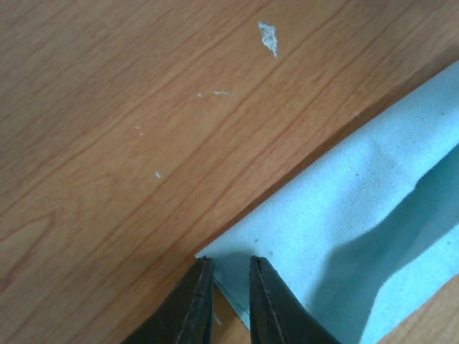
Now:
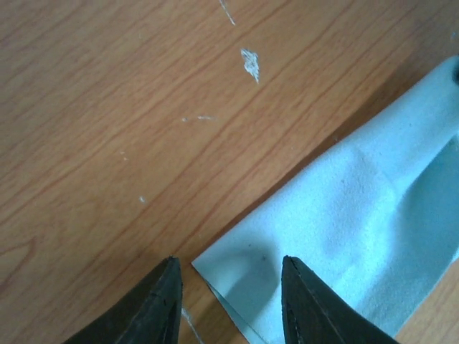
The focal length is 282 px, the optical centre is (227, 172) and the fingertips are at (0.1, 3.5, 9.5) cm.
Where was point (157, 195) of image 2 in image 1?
[173, 170]
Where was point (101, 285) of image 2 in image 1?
[118, 258]
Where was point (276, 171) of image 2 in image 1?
[294, 148]
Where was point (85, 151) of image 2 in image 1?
[103, 126]
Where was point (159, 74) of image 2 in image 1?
[175, 48]
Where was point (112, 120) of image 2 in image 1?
[128, 94]
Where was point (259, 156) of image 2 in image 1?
[277, 132]
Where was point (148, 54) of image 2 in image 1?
[164, 29]
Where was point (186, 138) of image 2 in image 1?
[202, 113]
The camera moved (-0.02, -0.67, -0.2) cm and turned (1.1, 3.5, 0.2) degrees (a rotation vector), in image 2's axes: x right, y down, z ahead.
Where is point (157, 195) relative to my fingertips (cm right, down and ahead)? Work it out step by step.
In image 1: (173, 170)
Lens distortion: small
Corrected for the turn = (173, 170) rotated by (-1.1, -3.5, -0.2) degrees = (155, 176)
Parallax in y = 176 − 195 = -19 px
Pixels from centre = 176 − 172 = 4 px
Depth = (focal length × move down − pixels from centre × move ahead) / parallax = (282 × (-0.67) − 4 × (-0.2)) / (-19) = (-188.94 − (-0.8)) / (-19) = -188.14 / (-19) = 9.9 cm
Right of the camera = (x − centre x) × depth / focal length = (157 − 227) × 9.9 / 282 = -2.5 cm
Down from the camera = (y − centre y) × depth / focal length = (195 − 172) × 9.9 / 282 = 0.8 cm
From the fingertips = (right, down, depth) − fingertips = (-2.5, 0.8, 9.9) − (0.1, 3.5, 9.5) = (-2.6, -2.7, 0.4) cm
Between the fingers? no
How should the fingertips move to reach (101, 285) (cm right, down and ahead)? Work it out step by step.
In image 1: (118, 258)
Lens distortion: small
Corrected for the turn = (118, 258) rotated by (-1.1, -3.5, -0.2) degrees = (97, 267)
Parallax in y = 267 − 285 = -18 px
Pixels from centre = 267 − 172 = 95 px
Depth = (focal length × move down − pixels from centre × move ahead) / parallax = (282 × (-0.67) − 95 × (-0.2)) / (-18) = (-188.94 − (-19)) / (-18) = -169.94 / (-18) = 9.4 cm
Right of the camera = (x − centre x) × depth / focal length = (101 − 227) × 9.4 / 282 = -4.2 cm
Down from the camera = (y − centre y) × depth / focal length = (285 − 172) × 9.4 / 282 = 3.8 cm
From the fingertips = (right, down, depth) − fingertips = (-4.2, 3.8, 9.4) − (0.1, 3.5, 9.5) = (-4.3, 0.3, -0.1) cm
Between the fingers? maybe
